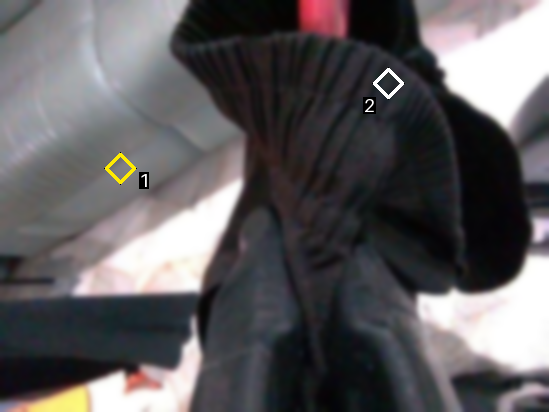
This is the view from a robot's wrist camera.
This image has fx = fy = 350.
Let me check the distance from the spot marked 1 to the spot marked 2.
~0.832 m.

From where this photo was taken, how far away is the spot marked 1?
~0.800 m.

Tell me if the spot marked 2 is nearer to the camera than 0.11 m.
Yes.

